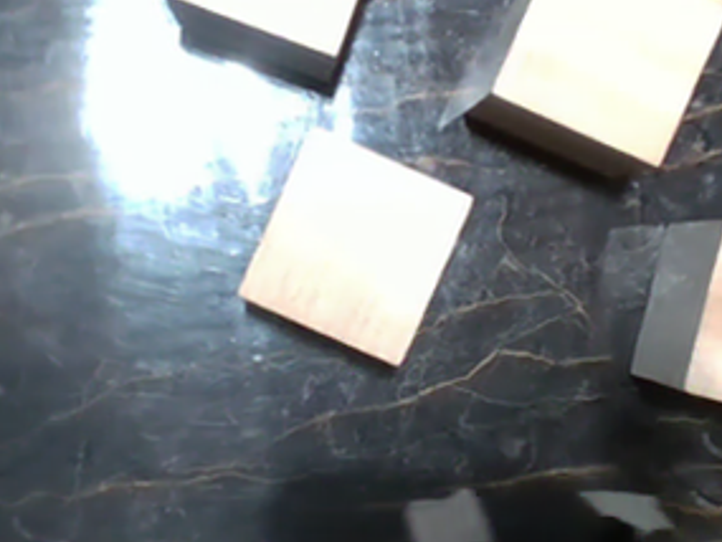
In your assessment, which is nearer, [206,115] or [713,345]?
[713,345]

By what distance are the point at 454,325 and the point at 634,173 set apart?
0.281 feet

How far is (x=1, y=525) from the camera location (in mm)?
411

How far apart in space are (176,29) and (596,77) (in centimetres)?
15.3

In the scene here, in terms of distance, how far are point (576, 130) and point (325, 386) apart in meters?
0.130

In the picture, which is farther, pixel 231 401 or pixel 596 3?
pixel 231 401

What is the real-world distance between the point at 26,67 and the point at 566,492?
0.831 feet

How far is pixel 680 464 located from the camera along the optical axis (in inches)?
17.20

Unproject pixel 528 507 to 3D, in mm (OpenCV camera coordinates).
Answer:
(62, 89, 431)

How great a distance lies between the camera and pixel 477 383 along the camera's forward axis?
429 millimetres

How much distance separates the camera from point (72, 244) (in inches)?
16.31

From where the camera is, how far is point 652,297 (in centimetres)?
43.3

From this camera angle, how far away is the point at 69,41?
0.414 meters

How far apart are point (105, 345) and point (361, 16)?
153 millimetres

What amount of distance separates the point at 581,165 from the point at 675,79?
0.212 ft

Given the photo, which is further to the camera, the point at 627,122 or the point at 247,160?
the point at 247,160

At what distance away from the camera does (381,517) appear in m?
0.425

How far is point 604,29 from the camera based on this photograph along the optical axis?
14.66 inches

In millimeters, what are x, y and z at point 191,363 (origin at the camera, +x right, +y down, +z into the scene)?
(-62, 34, 418)

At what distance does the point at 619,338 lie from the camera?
1.424ft

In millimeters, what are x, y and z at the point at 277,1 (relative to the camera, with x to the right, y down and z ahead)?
(-27, -86, 363)
